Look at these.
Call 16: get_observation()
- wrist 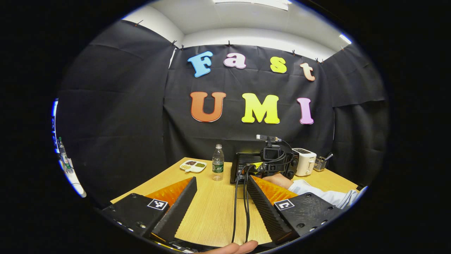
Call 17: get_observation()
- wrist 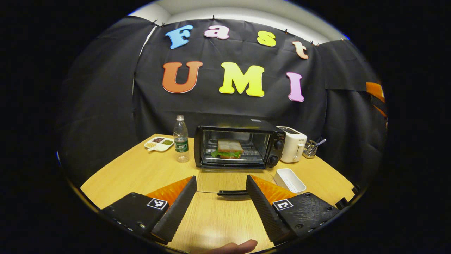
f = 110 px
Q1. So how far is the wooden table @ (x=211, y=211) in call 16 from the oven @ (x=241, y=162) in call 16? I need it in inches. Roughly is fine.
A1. 11 inches

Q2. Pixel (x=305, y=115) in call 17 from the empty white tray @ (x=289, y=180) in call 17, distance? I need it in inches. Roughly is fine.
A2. 29 inches

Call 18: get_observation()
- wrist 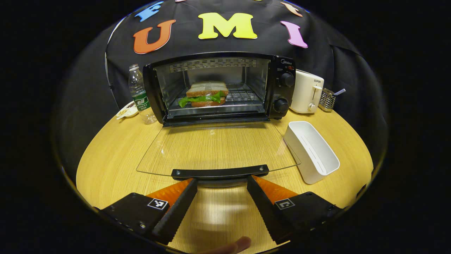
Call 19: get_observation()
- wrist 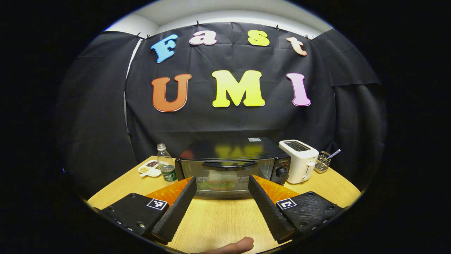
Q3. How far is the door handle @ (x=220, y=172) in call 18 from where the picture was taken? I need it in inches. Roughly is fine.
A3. 6 inches

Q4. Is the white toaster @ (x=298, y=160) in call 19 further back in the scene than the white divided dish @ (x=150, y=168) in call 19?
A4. no

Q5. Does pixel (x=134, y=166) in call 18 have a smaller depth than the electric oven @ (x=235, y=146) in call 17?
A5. yes

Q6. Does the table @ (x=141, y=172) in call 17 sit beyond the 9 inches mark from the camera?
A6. yes

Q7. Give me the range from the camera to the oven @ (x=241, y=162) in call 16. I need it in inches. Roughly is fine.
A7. 19 inches

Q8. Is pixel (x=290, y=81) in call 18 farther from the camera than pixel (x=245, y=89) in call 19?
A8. no

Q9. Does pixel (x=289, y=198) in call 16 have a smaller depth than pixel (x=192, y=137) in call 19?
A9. yes

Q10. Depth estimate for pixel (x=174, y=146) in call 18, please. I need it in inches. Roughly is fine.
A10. 9 inches

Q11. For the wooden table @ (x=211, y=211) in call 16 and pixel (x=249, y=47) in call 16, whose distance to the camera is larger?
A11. pixel (x=249, y=47) in call 16

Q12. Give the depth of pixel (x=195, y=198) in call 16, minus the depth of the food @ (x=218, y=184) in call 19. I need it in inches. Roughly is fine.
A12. 3 inches

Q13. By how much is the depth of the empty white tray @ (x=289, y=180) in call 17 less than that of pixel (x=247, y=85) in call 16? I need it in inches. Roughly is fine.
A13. 23 inches

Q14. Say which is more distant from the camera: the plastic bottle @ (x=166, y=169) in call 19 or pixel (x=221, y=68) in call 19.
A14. pixel (x=221, y=68) in call 19

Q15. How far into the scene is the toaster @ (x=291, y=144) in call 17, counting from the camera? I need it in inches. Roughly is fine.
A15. 17 inches

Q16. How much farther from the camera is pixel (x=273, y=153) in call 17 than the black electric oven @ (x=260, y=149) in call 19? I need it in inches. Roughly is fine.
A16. 3 inches

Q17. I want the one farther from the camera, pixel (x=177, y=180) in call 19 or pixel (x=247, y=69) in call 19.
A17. pixel (x=247, y=69) in call 19

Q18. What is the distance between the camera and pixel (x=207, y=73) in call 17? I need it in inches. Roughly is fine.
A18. 28 inches

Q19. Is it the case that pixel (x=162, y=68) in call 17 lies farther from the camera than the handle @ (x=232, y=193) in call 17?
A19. yes

